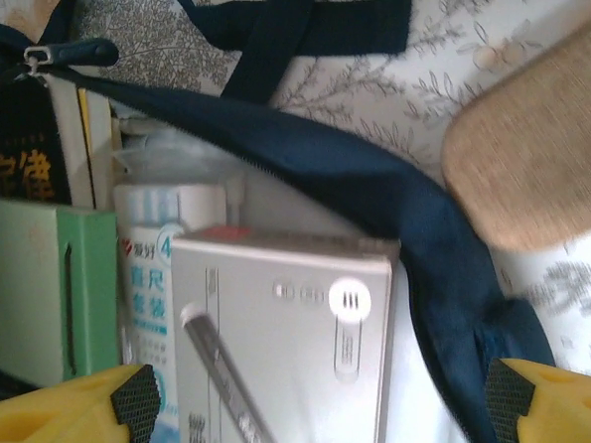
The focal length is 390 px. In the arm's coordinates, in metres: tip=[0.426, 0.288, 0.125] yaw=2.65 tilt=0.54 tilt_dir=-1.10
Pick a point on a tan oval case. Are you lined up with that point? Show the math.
Tan oval case: pixel (552, 143)
Spot straight below the gripper: (371, 326)
Gap right in the image ~ 0.051 m
Gap up in the image ~ 0.058 m
Image right, in the arm's axes = (cos(yaw), sin(yaw)) = (cos(2.65), sin(2.65)) = (-0.882, 0.472)
Image up, in the arm's axes = (-sin(yaw), cos(yaw)) = (-0.472, -0.882)
Move = gap right * image right + gap up * image up = 0.051 * (-0.882, 0.472) + 0.058 * (-0.472, -0.882) = (-0.072, -0.027) m
Goal = tip + move = (0.426, 0.288) + (-0.072, -0.027) = (0.354, 0.261) m
Distance to move = sqrt((-0.072)**2 + (-0.027)**2) = 0.077 m
Lined up (within 0.02 m)? 0.077 >= 0.02, so no
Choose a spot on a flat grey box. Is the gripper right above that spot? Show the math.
Flat grey box: pixel (295, 343)
Spot straight below the gripper: (371, 326)
Gap right in the image ~ -0.027 m
Gap up in the image ~ -0.010 m
Image right, in the arm's axes = (cos(yaw), sin(yaw)) = (cos(2.65), sin(2.65)) = (-0.882, 0.472)
Image up, in the arm's axes = (-sin(yaw), cos(yaw)) = (-0.472, -0.882)
Move = gap right * image right + gap up * image up = -0.027 * (-0.882, 0.472) + (-0.010) * (-0.472, -0.882) = (0.029, -0.004) m
Goal = tip + move = (0.426, 0.288) + (0.029, -0.004) = (0.455, 0.284) m
Distance to move = sqrt(0.029**2 + (-0.004)**2) = 0.029 m
Lined up (within 0.02 m)? 0.029 >= 0.02, so no
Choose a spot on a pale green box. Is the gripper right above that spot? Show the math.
Pale green box: pixel (46, 293)
Spot straight below the gripper: (371, 326)
Gap right in the image ~ -0.141 m
Gap up in the image ~ -0.001 m
Image right, in the arm's axes = (cos(yaw), sin(yaw)) = (cos(2.65), sin(2.65)) = (-0.882, 0.472)
Image up, in the arm's axes = (-sin(yaw), cos(yaw)) = (-0.472, -0.882)
Move = gap right * image right + gap up * image up = -0.141 * (-0.882, 0.472) + (-0.001) * (-0.472, -0.882) = (0.125, -0.066) m
Goal = tip + move = (0.426, 0.288) + (0.125, -0.066) = (0.551, 0.222) m
Distance to move = sqrt(0.125**2 + (-0.066)**2) = 0.141 m
Lined up (within 0.02 m)? 0.141 >= 0.02, so no
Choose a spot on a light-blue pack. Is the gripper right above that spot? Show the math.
Light-blue pack: pixel (150, 282)
Spot straight below the gripper: (371, 326)
Gap right in the image ~ -0.125 m
Gap up in the image ~ -0.004 m
Image right, in the arm's axes = (cos(yaw), sin(yaw)) = (cos(2.65), sin(2.65)) = (-0.882, 0.472)
Image up, in the arm's axes = (-sin(yaw), cos(yaw)) = (-0.472, -0.882)
Move = gap right * image right + gap up * image up = -0.125 * (-0.882, 0.472) + (-0.004) * (-0.472, -0.882) = (0.112, -0.055) m
Goal = tip + move = (0.426, 0.288) + (0.112, -0.055) = (0.538, 0.233) m
Distance to move = sqrt(0.112**2 + (-0.055)**2) = 0.125 m
Lined up (within 0.02 m)? 0.125 >= 0.02, so no
